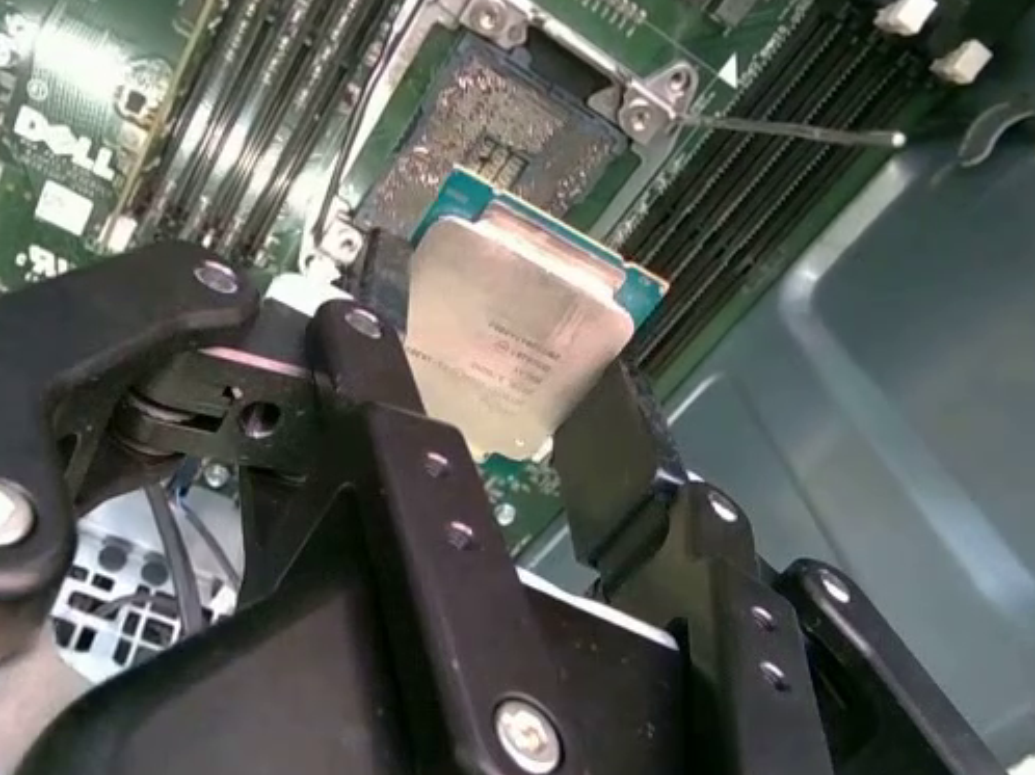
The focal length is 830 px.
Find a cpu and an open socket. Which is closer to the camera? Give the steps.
Cpu: at (520, 318), depth ≈ 14.6 cm
Open socket: at (481, 111), depth ≈ 21.2 cm
Depths: 14.6 < 21.2
Answer: cpu
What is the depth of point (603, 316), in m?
0.15
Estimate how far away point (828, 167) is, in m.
0.22
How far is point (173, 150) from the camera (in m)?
0.21
